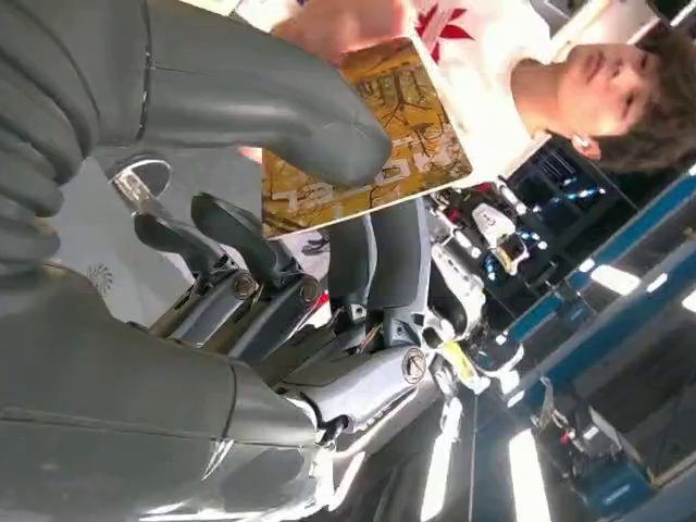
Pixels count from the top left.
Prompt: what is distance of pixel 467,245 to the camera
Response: about 4.42 m

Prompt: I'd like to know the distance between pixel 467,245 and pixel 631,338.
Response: about 1.62 m

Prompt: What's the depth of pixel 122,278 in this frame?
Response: about 1.36 m

